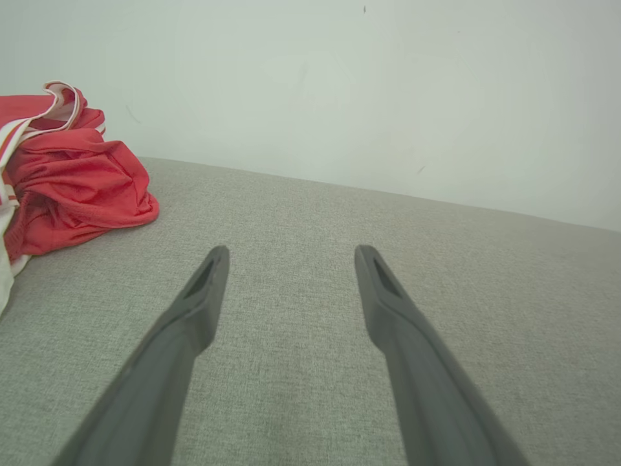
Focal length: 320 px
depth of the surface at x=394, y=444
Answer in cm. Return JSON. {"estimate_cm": 17}
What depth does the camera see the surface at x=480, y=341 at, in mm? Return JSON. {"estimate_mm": 244}
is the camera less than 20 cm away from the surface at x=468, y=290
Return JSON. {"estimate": false}
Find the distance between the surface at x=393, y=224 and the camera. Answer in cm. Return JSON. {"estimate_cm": 38}
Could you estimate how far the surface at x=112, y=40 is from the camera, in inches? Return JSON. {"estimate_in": 21}
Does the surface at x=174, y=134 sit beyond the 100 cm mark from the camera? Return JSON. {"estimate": false}
